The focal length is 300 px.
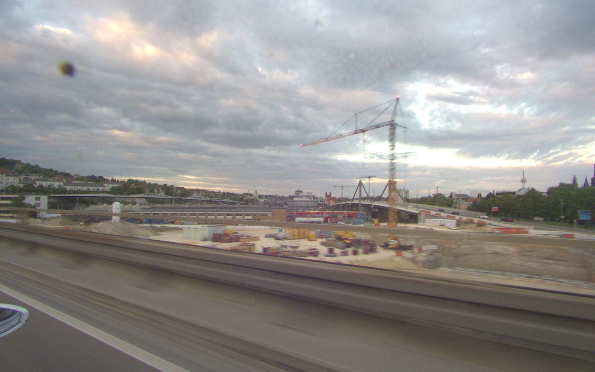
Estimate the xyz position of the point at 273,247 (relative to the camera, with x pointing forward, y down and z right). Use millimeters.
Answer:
(49886, 8825, -4042)

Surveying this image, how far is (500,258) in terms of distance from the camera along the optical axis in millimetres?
68955

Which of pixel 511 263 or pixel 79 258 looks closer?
pixel 79 258

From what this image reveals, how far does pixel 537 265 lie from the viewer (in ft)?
212

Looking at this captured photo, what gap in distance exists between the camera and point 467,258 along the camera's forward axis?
237ft

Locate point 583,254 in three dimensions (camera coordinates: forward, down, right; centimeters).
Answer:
(6311, 1250, 5919)

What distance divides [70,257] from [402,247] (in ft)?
233

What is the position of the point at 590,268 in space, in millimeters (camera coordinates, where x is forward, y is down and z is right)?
(60180, 14591, 57796)

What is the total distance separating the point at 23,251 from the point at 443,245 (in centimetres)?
8476

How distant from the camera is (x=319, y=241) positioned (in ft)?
217

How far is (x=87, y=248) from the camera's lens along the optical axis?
534 cm

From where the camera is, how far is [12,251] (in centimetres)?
709

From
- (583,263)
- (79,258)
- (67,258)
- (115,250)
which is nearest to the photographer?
(115,250)

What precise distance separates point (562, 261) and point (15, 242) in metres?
85.4

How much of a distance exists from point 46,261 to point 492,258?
268 feet

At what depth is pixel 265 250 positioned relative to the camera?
4985 centimetres

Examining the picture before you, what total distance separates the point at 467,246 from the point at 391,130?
32.9 meters

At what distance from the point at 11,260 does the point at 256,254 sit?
45.8 metres

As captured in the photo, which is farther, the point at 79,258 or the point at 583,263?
the point at 583,263

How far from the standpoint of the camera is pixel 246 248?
51278 mm

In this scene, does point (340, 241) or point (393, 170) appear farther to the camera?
point (393, 170)

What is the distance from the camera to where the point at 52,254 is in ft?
21.6

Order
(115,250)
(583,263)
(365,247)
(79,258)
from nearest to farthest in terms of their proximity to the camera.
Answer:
(115,250), (79,258), (365,247), (583,263)
